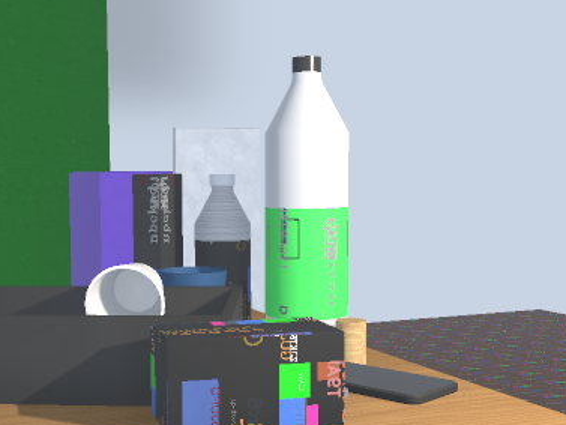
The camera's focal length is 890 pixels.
**Question:** Give the depth of the bottle @ 307,201 relative to the camera.
**Answer:** 90.9 centimetres

**Question:** Find the depth of point 141,251.
**Answer:** 103.4 centimetres

**Question:** Say the depth of the box @ 246,376.
**Answer:** 64.8 centimetres

**Question:** Find the depth of the cylinder @ 355,338.
**Answer:** 88.0 centimetres

**Question:** Guess how far the cup @ 126,292 is from the lens.
**Answer:** 87.2 centimetres

**Question:** Less than 100 centimetres from the camera: is that where point 430,386 is? True or false?
**Answer:** true

**Question:** In the actual world, the box @ 246,376 is how far from point 2,293?
**Answer:** 37.5 centimetres

